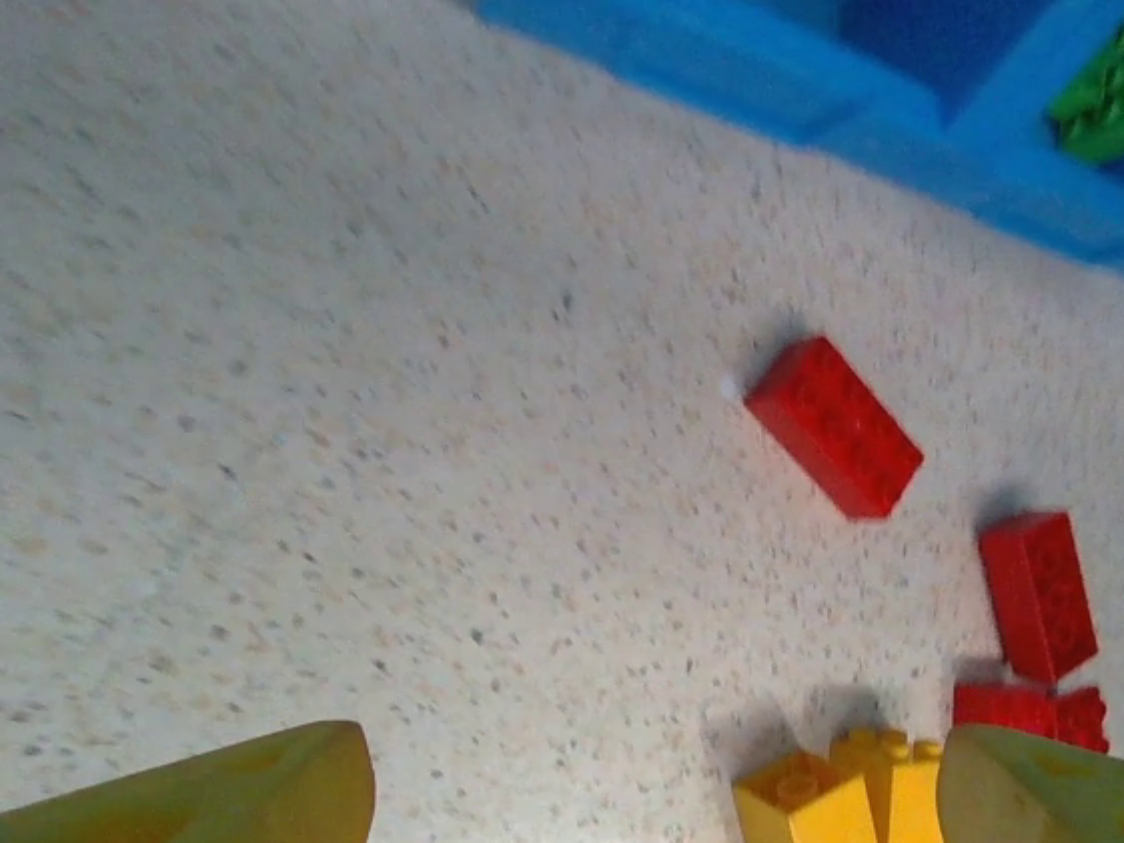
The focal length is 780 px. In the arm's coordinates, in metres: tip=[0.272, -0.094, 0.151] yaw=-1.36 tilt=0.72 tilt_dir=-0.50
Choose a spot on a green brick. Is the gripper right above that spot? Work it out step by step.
Green brick: at (1106, 111)
Going straight down, the gripper lands at: (404, 622)
Gap right in the image ≈ 0.280 m
Gap up in the image ≈ 0.202 m
Image right, in the arm's axes = (cos(yaw), sin(yaw)) = (cos(-1.36), sin(-1.36)) = (0.209, -0.978)
Image up, in the arm's axes = (-sin(yaw), cos(yaw)) = (0.978, 0.209)
Move = gap right * image right + gap up * image up = 0.280 * (0.209, -0.978) + 0.202 * (0.978, 0.209) = (0.256, -0.232) m
New position = tip + move = (0.272, -0.094) + (0.256, -0.232) = (0.528, -0.326) m
Length of the move = sqrt(0.256^2 + (-0.232)^2) = 0.345 m
Lined up (within 0.02 m)? 0.345 >= 0.02, so no
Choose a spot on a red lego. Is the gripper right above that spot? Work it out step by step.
Red lego: at (812, 401)
Going straight down, the gripper lands at: (404, 622)
Gap right in the image ≈ 0.126 m
Gap up in the image ≈ 0.068 m
Image right, in the arm's axes = (cos(yaw), sin(yaw)) = (cos(-1.36), sin(-1.36)) = (0.209, -0.978)
Image up, in the arm's axes = (-sin(yaw), cos(yaw)) = (0.978, 0.209)
Move = gap right * image right + gap up * image up = 0.126 * (0.209, -0.978) + 0.068 * (0.978, 0.209) = (0.093, -0.109) m
New position = tip + move = (0.272, -0.094) + (0.093, -0.109) = (0.365, -0.203) m
Length of the move = sqrt(0.093^2 + (-0.109)^2) = 0.143 m
Lined up (within 0.02 m)? 0.143 >= 0.02, so no
